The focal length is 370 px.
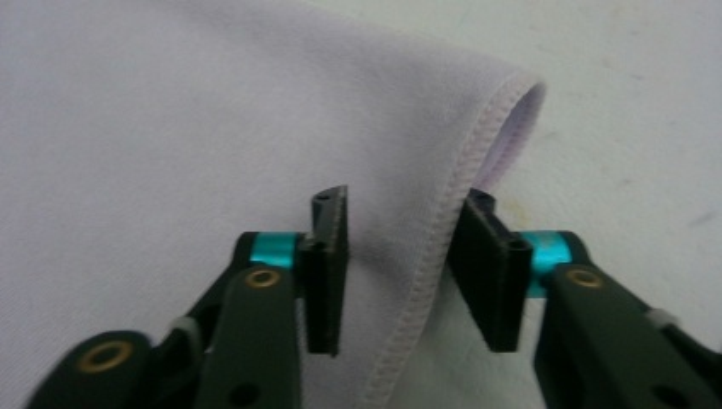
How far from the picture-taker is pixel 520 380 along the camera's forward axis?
0.310 ft

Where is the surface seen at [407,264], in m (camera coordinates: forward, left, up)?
(0.088, -0.011, -0.014)

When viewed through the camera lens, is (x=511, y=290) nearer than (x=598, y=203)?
Yes

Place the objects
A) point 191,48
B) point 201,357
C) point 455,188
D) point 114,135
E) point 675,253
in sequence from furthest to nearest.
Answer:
1. point 191,48
2. point 114,135
3. point 675,253
4. point 455,188
5. point 201,357

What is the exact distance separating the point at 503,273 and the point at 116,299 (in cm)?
10.6

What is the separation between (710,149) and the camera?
12.1cm

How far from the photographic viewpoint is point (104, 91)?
0.146m

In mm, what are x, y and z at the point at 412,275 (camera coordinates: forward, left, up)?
(86, -12, -17)

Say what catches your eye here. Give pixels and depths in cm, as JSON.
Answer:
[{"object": "towel", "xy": [171, 109], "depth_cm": 13.5}]

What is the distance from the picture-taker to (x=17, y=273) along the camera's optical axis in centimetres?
11.6

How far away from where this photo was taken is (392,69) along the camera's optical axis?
4.17 inches

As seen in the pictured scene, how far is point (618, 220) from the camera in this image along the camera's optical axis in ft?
0.367

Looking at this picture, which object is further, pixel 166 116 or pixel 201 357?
pixel 166 116

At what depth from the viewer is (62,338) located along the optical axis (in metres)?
0.094

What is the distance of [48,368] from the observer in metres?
0.089

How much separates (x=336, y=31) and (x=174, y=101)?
67 millimetres

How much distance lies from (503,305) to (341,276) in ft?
0.106
